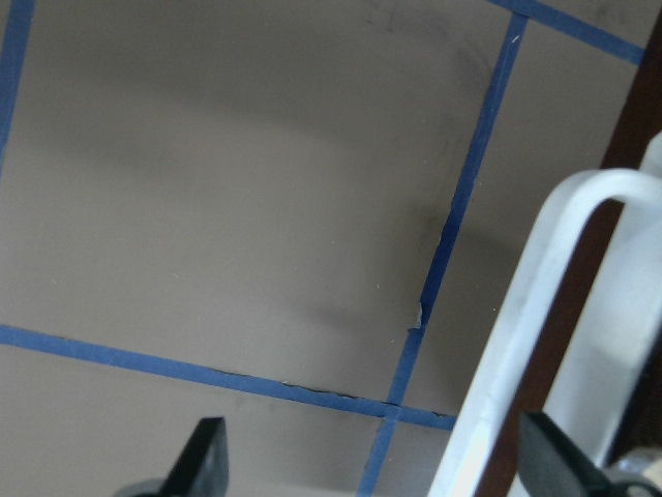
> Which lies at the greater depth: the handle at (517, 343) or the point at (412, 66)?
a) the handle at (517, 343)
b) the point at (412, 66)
b) the point at (412, 66)
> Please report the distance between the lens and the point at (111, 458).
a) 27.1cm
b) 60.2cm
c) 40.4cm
a) 27.1cm
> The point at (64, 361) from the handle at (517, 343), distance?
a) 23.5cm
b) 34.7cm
a) 23.5cm
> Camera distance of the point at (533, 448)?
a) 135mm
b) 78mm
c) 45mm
a) 135mm
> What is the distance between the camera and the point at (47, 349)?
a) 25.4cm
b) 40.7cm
a) 25.4cm
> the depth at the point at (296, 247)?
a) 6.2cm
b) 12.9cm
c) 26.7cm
c) 26.7cm
